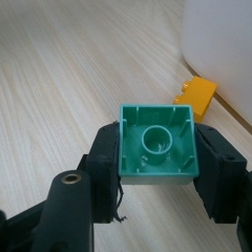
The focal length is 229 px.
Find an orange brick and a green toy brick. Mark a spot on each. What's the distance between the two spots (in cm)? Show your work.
Orange brick: pixel (196, 96), depth ≈ 16.6 cm
Green toy brick: pixel (157, 145), depth ≈ 10.8 cm
Offset in the image plane ≈ 4.6 cm
Depth offset = 16.6 - 10.8 = 5.8 cm
Straight-line distance = sqrt(offset in the image plane^2 + depth offset^2) = sqrt(4.6^2 + 5.8^2) = 7.4 cm
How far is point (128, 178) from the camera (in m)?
0.090
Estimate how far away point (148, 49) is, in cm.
23.6
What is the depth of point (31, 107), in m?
0.206
